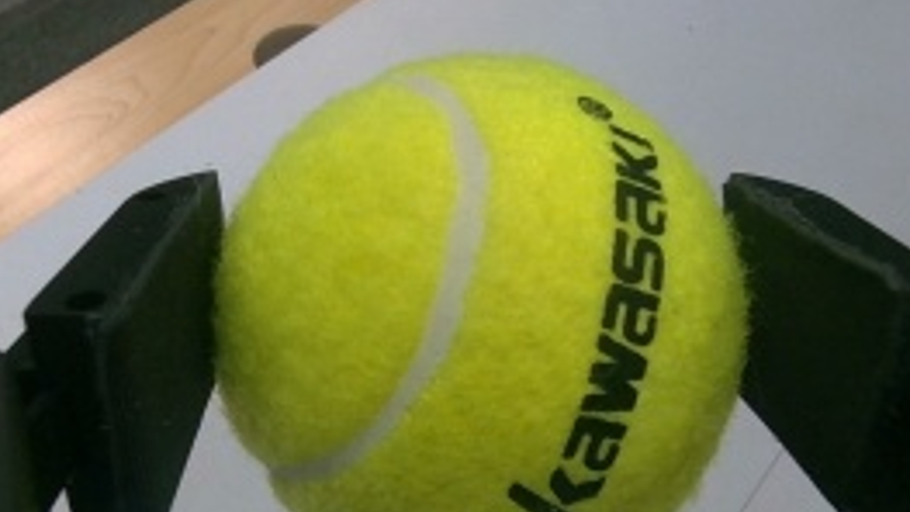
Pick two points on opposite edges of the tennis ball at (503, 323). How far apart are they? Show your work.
Actual span ≈ 6.7 cm
Opposite edges: (219, 323), (742, 323)
Span in the image = 742 − 219 = 523 px
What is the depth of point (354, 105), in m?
0.096
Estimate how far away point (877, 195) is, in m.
0.336
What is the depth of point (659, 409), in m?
0.086
